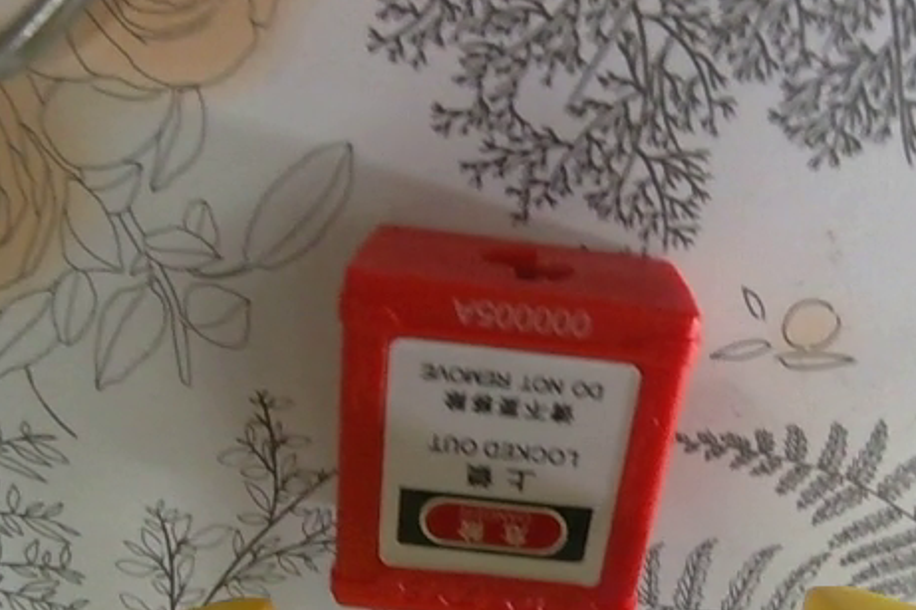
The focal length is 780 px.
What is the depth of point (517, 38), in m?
0.089
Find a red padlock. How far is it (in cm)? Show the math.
Location: (515, 430)
Opposite edges: (340, 411), (669, 456)
Size in the image = √((669 - 340)² + (456 - 411)²) = 332 px
True size ≈ 3.8 cm
Depth = focal length × true size / size in the image = 780 × 3.8 / 332 = 8.9 cm
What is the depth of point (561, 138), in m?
0.093
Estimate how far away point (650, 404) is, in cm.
8.6
